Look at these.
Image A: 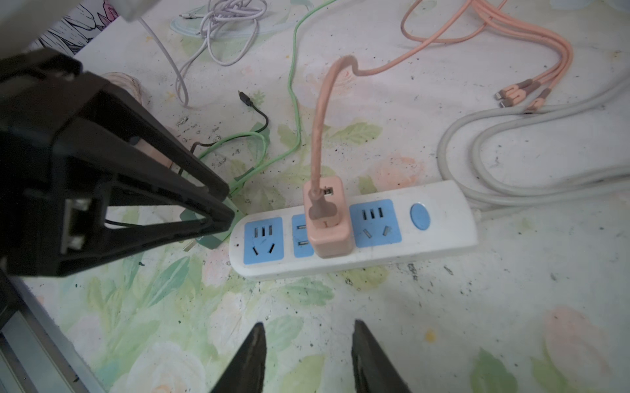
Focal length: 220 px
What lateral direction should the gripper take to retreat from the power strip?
Left.
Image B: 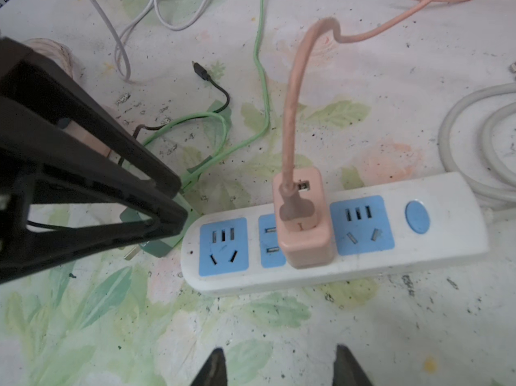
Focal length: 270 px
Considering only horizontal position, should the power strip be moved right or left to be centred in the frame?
Left.
